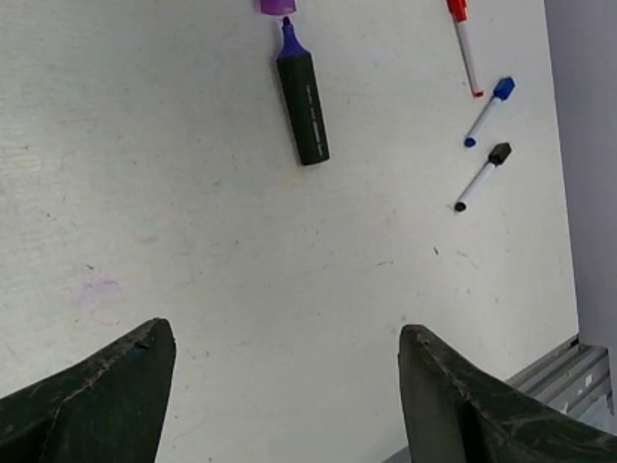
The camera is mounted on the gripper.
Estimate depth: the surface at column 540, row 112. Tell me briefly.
0.665 m.
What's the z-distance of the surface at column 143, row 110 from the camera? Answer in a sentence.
The depth is 0.336 m.
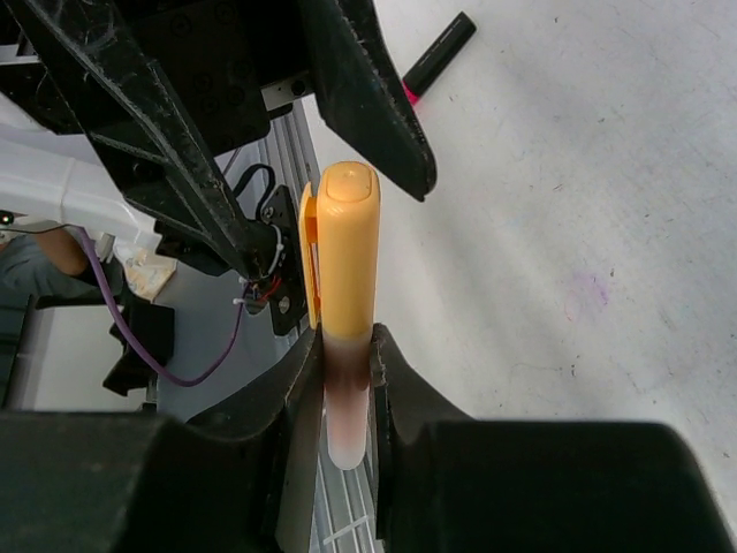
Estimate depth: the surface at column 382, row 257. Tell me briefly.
0.404 m.
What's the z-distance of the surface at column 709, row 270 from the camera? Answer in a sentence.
The depth is 0.209 m.
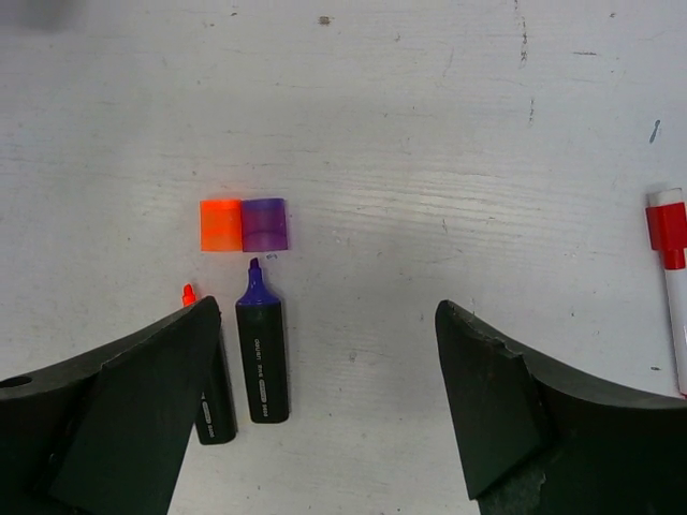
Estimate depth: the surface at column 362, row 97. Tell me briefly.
0.241 m.
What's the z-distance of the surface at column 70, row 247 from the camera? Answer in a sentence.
The depth is 0.278 m.
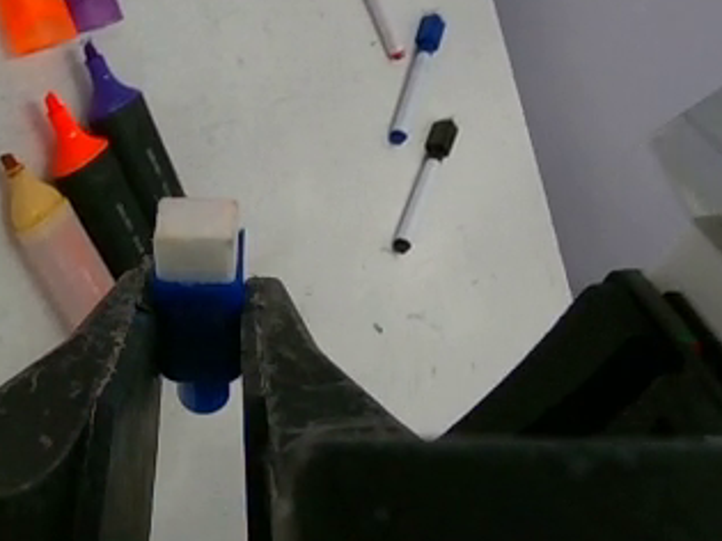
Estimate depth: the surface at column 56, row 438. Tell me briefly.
0.079 m.
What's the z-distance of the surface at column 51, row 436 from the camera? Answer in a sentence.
The depth is 0.080 m.
